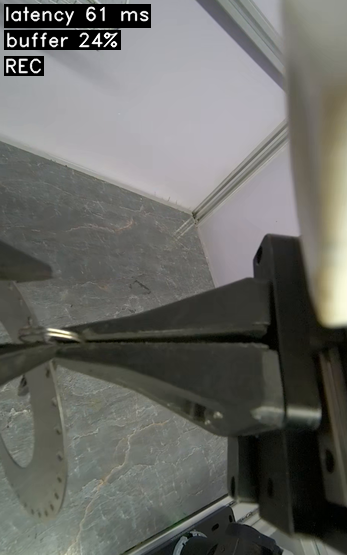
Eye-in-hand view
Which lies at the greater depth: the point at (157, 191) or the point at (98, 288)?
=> the point at (157, 191)
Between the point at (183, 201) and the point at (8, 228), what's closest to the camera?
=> the point at (8, 228)
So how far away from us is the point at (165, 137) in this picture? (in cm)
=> 65.1 centimetres
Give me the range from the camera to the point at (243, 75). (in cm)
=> 57.1 centimetres
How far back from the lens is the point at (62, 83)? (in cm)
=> 52.7 centimetres
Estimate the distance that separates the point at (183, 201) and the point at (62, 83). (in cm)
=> 40.1 centimetres
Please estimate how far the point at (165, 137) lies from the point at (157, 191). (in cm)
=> 15.6 centimetres
